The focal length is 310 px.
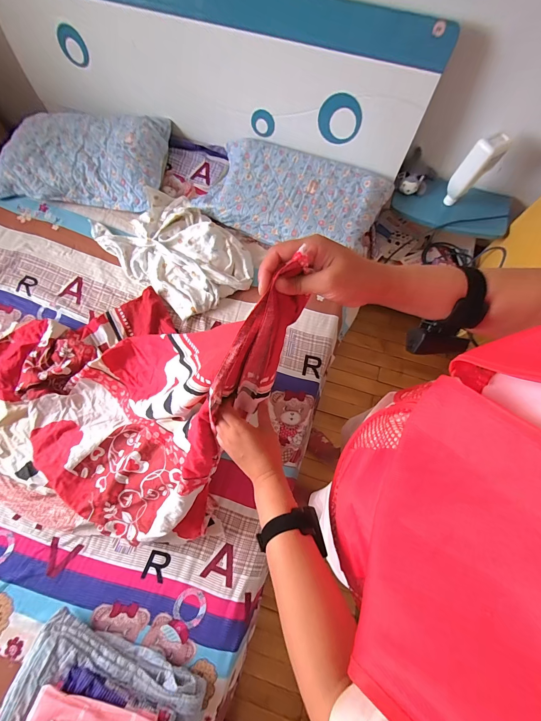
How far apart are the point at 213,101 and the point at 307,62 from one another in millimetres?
387

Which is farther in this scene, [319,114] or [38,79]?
[38,79]

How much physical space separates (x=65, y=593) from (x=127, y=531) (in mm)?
256

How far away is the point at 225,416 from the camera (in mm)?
470

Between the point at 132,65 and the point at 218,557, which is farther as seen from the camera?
the point at 132,65

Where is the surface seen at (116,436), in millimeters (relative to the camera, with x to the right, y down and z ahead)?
(-434, 219, 838)

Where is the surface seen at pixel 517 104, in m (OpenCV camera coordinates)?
(0.880, -0.910, 1.186)

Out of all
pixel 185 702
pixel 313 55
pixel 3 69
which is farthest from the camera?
pixel 3 69

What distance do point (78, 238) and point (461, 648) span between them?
56.57 inches

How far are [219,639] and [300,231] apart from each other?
4.211 feet

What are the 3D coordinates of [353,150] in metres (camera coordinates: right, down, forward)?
(0.316, -0.801, 1.247)

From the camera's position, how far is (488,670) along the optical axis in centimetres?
13.7

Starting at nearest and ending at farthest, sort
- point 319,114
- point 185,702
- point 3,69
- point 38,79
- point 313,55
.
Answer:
point 185,702 < point 313,55 < point 319,114 < point 38,79 < point 3,69

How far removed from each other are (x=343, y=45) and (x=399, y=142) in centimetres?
35.7

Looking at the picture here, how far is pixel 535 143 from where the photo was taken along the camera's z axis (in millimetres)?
1205

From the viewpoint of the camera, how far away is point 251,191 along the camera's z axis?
3.807ft

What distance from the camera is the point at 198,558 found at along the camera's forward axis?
0.83 meters

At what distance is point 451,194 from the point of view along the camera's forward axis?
4.114 feet

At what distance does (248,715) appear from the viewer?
102.7 cm

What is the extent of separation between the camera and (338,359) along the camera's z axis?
1520 mm

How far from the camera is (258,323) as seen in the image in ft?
1.14

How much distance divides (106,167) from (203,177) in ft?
1.17
